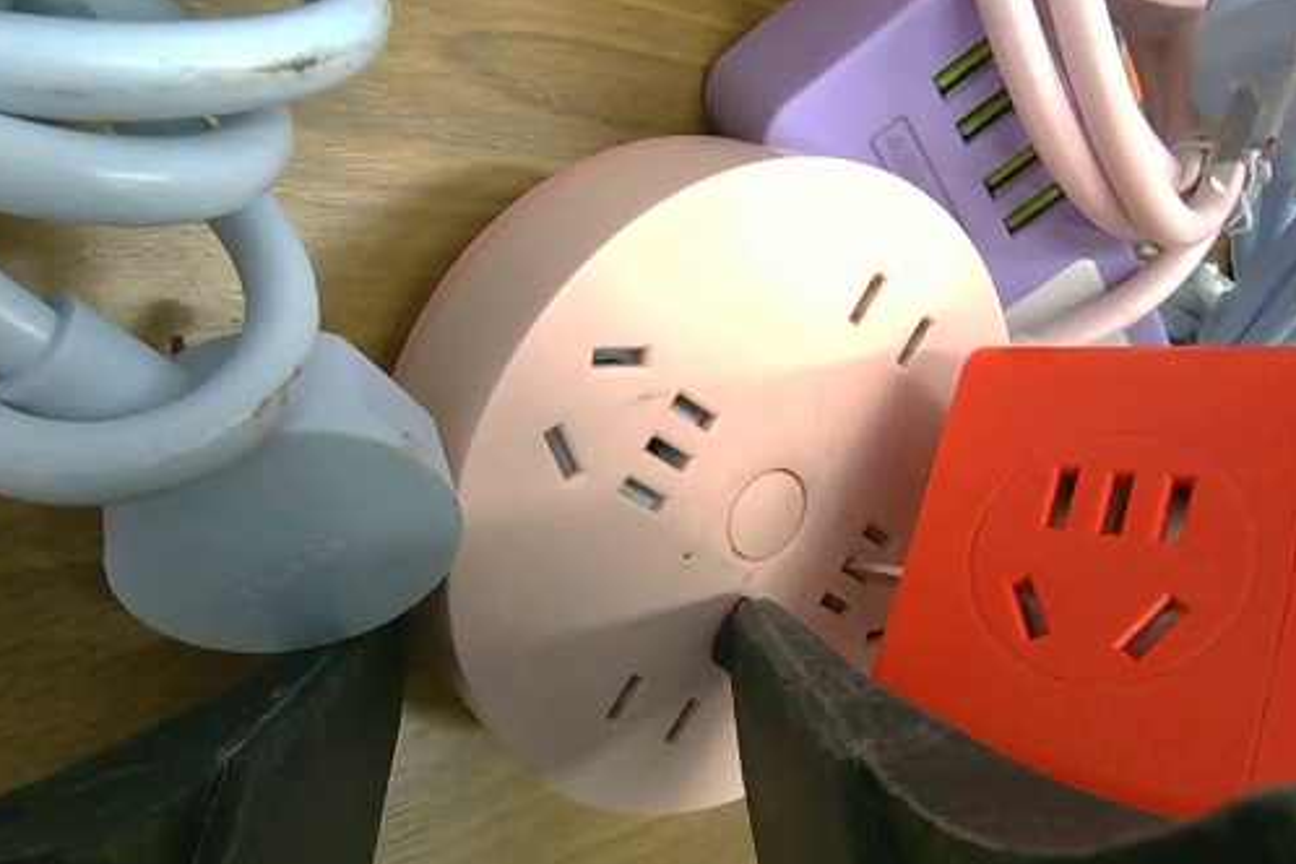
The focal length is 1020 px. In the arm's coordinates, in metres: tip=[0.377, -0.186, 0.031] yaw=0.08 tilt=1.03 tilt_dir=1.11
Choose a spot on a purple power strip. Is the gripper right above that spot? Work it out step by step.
Purple power strip: pixel (836, 74)
Going straight down, the gripper lands at: (563, 614)
Error right in the picture ≈ 0.042 m
Error up in the picture ≈ 0.082 m
Picture right, in the arm's axes = (cos(yaw), sin(yaw)) = (cos(0.08), sin(0.08)) = (0.997, 0.080)
Picture up, in the arm's axes = (-sin(yaw), cos(yaw)) = (-0.080, 0.997)
Move = error right × picture right + error up × picture up = 0.042 × (0.997, 0.080) + 0.082 × (-0.080, 0.997) = (0.035, 0.085) m
New position = tip + move = (0.377, -0.186) + (0.035, 0.085) = (0.412, -0.101) m
Length of the move = √(0.035² + 0.085²) = 0.092 m
Lined up (within 0.02 m)? 0.092 ≥ 0.02, so no
